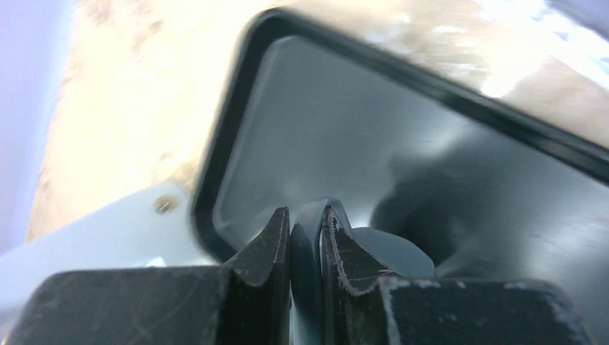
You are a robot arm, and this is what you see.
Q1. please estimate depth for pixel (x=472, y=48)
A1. 19.2 cm.

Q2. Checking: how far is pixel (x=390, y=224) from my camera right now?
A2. 23.7 cm.

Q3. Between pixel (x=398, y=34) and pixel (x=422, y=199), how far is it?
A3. 11.6 cm.

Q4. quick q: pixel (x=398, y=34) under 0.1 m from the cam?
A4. No.

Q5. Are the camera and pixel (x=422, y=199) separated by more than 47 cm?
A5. No.

